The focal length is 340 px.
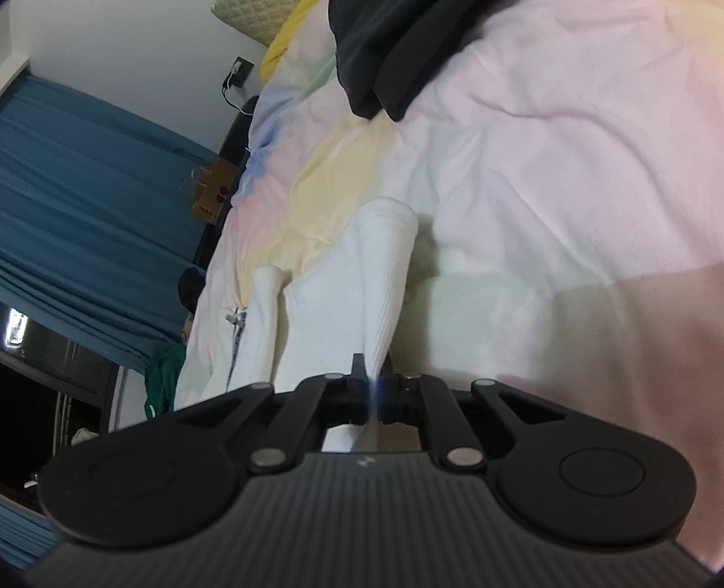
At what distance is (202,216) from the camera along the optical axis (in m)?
1.645

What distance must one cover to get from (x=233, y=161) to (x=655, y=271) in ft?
6.222

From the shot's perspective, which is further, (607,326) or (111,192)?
(111,192)

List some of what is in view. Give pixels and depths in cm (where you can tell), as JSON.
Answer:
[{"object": "black garment", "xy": [385, 54], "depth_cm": 26.8}, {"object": "yellow pillow", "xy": [283, 40]}, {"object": "pastel bedspread", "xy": [565, 158], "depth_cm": 12.6}]

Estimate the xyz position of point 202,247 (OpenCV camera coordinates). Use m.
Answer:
(-0.930, -0.200, 1.723)

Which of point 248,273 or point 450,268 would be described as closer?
point 450,268

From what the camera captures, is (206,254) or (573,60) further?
(206,254)

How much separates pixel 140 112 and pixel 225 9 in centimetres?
110.5

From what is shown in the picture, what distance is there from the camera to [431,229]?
20.5cm

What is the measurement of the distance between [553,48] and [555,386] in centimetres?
18.8

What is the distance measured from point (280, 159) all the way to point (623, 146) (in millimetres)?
589

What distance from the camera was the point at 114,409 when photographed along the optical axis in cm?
132.9

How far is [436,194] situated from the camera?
0.210 metres

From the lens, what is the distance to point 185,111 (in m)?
1.578

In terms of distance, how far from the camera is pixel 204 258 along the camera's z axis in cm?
168.7

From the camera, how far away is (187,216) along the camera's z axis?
1.751 m

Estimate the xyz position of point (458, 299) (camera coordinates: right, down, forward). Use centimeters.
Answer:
(4.4, 0.8, 16.3)

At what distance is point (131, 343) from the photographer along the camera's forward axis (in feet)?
4.593
